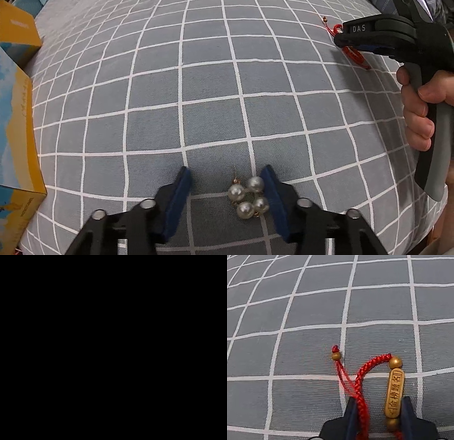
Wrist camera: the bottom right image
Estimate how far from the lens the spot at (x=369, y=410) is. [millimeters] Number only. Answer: 114
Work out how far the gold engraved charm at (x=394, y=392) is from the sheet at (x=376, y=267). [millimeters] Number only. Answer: 114
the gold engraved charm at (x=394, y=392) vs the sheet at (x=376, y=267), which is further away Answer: sheet
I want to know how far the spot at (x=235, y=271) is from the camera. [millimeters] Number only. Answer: 229
